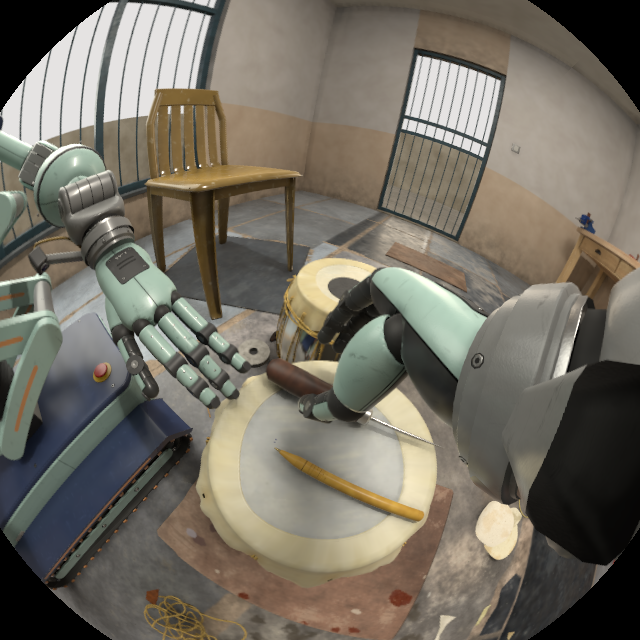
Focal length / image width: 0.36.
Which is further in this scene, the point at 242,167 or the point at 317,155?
the point at 317,155

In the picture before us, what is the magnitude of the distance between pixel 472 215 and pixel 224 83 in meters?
2.477

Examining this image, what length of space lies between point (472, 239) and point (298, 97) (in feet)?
7.641

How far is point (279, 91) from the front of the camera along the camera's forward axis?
133.1 centimetres

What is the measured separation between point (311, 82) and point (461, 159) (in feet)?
17.026

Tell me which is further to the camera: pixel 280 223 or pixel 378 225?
pixel 378 225

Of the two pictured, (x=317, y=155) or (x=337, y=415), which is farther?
(x=317, y=155)

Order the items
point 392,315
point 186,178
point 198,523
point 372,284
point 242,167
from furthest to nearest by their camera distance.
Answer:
point 242,167 > point 186,178 > point 198,523 > point 372,284 > point 392,315

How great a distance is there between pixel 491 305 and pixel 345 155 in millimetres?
2096

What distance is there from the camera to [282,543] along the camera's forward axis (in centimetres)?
11.4

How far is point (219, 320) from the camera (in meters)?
0.719

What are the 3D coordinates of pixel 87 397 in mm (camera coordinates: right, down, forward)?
(-421, 140, 245)

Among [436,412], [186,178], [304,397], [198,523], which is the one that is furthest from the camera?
[186,178]

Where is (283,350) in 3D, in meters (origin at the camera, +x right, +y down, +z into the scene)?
(-0.075, 0.063, 0.466)

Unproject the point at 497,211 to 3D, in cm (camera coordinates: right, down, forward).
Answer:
(176.6, -108.0, 162.8)

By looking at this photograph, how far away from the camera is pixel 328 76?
4.970 ft

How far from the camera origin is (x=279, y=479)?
0.157 metres

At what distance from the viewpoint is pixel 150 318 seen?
0.154 m

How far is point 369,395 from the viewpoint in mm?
95

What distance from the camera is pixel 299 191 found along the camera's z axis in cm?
247.9

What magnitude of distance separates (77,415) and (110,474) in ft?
0.387

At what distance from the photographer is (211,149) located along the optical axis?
0.731 metres

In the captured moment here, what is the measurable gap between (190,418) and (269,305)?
47.3 cm
